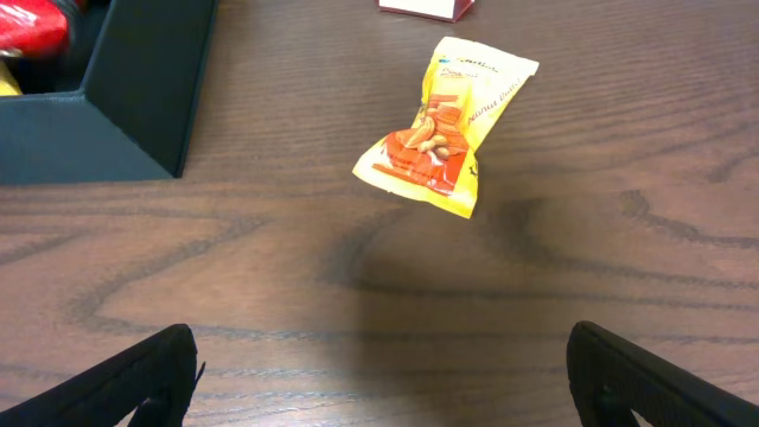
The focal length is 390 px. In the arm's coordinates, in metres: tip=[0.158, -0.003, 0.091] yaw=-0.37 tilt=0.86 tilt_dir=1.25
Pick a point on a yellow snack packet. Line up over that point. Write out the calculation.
Yellow snack packet: at (420, 161)
Going straight down, the gripper lands at: (386, 369)
Error right in the image: about 0.018 m
Error up in the image: about 0.097 m
Image right, in the arm's axes = (cos(yaw), sin(yaw)) = (cos(-0.37), sin(-0.37)) = (0.932, -0.362)
Image up, in the arm's axes = (-sin(yaw), cos(yaw)) = (0.362, 0.932)
Move = error right * image right + error up * image up = 0.018 * (0.932, -0.362) + 0.097 * (0.362, 0.932) = (0.052, 0.084) m
Goal = tip + move = (0.158, -0.003) + (0.052, 0.084) = (0.210, 0.081) m
Length of the move = sqrt(0.052^2 + 0.084^2) = 0.099 m
Already lined up (within 0.02 m)? 0.099 >= 0.02, so no
